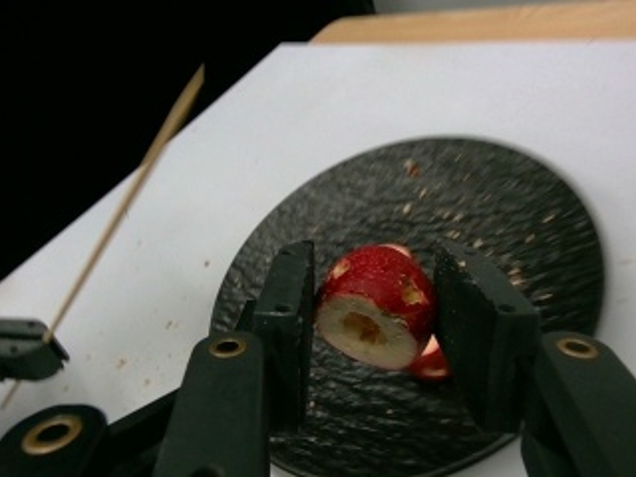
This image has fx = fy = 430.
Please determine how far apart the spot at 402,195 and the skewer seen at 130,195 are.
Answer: ~34.0 centimetres
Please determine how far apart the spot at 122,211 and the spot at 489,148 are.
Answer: ~38.5 centimetres
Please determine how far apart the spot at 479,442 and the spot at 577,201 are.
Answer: ~11.9 centimetres
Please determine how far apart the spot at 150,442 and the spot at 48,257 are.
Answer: ~50.5 centimetres
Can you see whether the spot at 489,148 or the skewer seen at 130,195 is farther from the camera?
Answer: the skewer seen at 130,195
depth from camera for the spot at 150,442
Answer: ~6.4 centimetres
